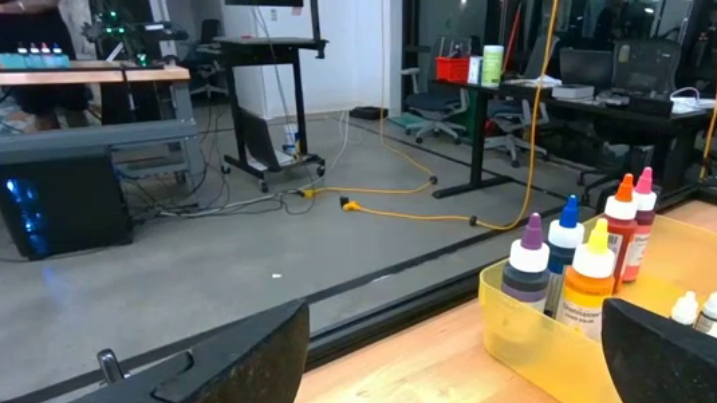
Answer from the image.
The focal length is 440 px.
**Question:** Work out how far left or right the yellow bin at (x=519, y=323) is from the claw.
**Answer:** right: 0.062 m

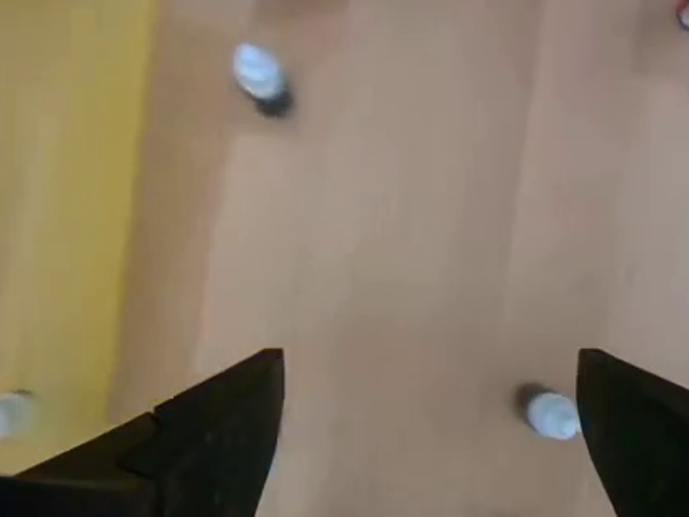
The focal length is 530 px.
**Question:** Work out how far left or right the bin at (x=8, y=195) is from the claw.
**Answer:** left: 0.194 m

